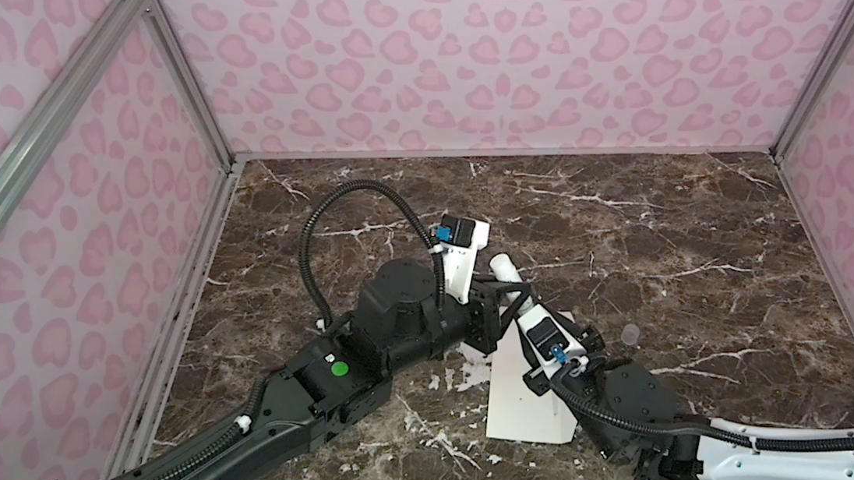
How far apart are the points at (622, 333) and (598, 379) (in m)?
0.335
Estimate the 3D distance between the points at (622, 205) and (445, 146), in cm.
39.5
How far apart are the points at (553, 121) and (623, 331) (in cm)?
46.6
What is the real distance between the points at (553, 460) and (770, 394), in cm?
35.5
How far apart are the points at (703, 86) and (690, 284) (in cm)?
39.9
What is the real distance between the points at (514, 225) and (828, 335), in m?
0.557
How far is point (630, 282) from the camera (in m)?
1.031
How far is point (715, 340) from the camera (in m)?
0.960
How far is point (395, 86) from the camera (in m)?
1.142
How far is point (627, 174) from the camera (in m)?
1.199
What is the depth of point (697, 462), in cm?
56.8
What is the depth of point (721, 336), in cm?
96.5
